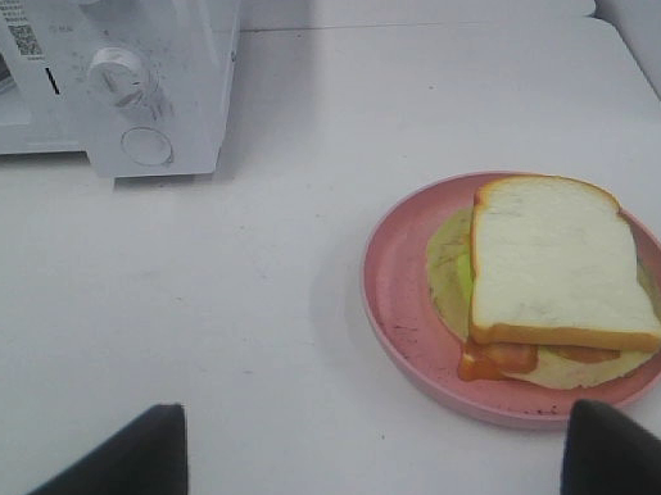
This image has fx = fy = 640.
I need the approach-axis distance from the fingertips to the pink plate at column 395, row 300. -> 305 mm.
I need the approach-axis distance from the fingertips to the sandwich at column 549, row 273. -> 265 mm.
side-to-side offset of the pink plate at column 395, row 300 from fingertips -> Right 21 mm.
How far apart sideways are the gripper tips and the sandwich at column 549, row 273, and in what direction? -> Right 113 mm.
